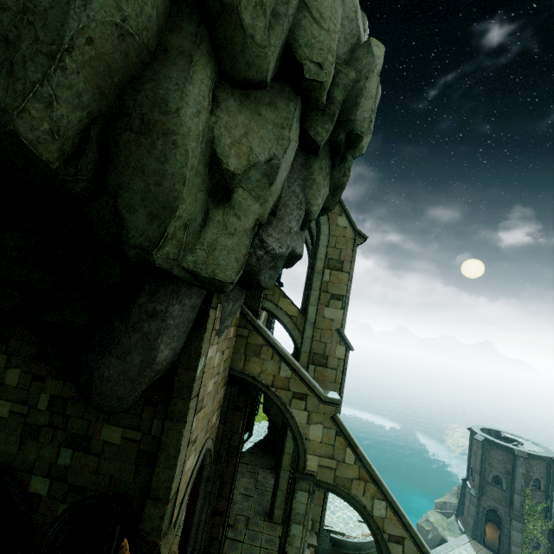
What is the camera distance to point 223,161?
6027 millimetres

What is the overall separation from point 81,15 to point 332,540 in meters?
20.6

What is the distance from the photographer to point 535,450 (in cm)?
2770

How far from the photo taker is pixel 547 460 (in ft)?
87.0

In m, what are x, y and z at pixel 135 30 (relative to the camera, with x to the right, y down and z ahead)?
(-2.43, -4.23, 4.76)

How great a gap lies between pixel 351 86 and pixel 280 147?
4.42 metres

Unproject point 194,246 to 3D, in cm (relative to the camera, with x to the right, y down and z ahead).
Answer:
(-183, -68, 614)

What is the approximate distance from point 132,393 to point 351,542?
14620 mm

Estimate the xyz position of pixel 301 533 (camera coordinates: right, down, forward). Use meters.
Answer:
(0.90, 9.37, 10.12)

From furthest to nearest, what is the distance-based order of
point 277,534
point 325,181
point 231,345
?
point 277,534, point 231,345, point 325,181

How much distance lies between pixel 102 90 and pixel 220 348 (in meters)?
7.13

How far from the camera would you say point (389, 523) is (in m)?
10.1

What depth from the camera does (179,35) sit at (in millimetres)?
5598

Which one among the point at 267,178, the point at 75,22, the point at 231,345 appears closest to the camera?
the point at 75,22

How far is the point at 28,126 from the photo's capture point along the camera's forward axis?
4.30 metres

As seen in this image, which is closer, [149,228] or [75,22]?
[75,22]

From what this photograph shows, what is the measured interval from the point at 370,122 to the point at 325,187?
3.04 metres

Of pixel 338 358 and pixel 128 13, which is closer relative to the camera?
pixel 128 13

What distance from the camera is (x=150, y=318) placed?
6.54 metres

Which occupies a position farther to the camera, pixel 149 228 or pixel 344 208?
pixel 344 208

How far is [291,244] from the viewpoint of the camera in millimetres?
9125

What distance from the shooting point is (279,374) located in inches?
435

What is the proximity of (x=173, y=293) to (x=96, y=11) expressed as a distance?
5.05m
